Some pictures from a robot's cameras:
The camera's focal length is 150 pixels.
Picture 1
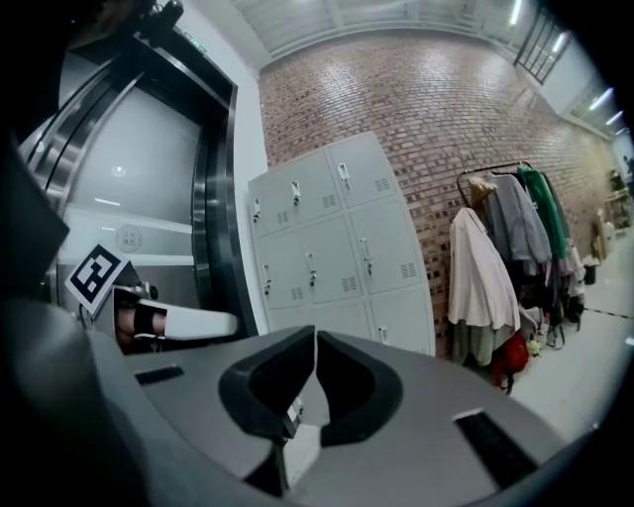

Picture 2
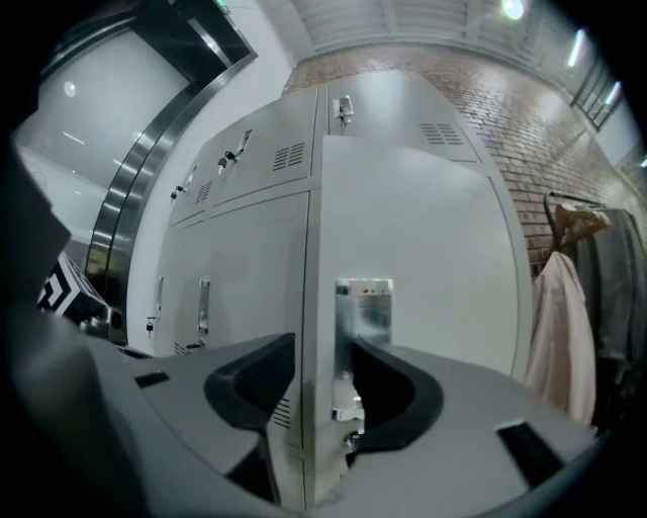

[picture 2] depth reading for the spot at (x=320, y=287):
7.6 in
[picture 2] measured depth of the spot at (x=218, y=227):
11.3 in
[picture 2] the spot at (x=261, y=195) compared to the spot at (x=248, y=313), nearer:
The spot at (x=248, y=313)
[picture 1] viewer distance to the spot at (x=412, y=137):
39.6 in
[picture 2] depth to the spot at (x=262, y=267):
8.9 in
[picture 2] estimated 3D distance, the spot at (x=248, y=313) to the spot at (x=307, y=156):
11.5 in
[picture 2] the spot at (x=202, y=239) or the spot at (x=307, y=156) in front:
The spot at (x=307, y=156)
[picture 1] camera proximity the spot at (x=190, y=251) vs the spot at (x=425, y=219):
The spot at (x=190, y=251)
